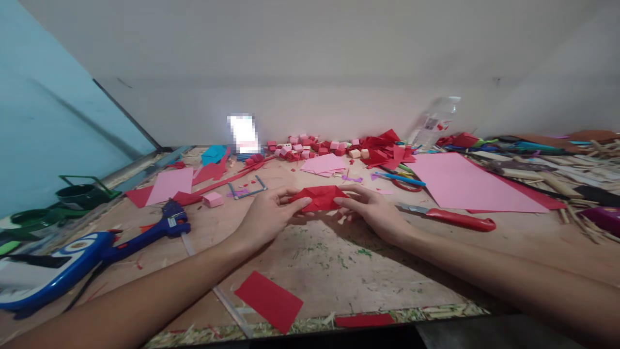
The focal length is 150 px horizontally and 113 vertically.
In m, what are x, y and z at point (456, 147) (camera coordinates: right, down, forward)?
(0.572, -0.140, 0.589)

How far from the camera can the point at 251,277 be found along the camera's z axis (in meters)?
0.216

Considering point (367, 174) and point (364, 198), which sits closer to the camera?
point (364, 198)

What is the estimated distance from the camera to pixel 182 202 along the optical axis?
0.326 meters

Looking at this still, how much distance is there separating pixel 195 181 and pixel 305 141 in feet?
1.217

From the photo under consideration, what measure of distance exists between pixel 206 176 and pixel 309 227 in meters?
0.347

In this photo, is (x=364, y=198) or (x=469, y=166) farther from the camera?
(x=469, y=166)

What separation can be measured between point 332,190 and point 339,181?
5.56 inches

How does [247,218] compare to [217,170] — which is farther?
[217,170]

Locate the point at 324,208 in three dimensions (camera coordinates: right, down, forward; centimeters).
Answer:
(2.9, 8.0, 27.8)

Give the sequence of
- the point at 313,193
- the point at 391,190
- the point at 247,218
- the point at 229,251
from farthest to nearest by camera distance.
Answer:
1. the point at 391,190
2. the point at 313,193
3. the point at 247,218
4. the point at 229,251

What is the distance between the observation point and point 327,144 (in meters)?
0.540

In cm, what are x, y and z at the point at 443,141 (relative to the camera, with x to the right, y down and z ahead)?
(52.2, -17.5, 58.9)

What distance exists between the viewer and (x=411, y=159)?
506mm

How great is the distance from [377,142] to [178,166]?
0.653 meters

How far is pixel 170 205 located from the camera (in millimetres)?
305

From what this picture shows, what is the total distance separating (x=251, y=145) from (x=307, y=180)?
0.299 metres

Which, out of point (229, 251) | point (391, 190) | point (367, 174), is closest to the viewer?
point (229, 251)

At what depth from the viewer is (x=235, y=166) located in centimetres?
47.8

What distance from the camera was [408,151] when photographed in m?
0.534

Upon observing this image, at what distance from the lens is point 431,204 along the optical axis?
1.110 feet

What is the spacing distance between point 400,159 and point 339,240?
39.6cm

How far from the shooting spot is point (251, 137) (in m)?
0.547
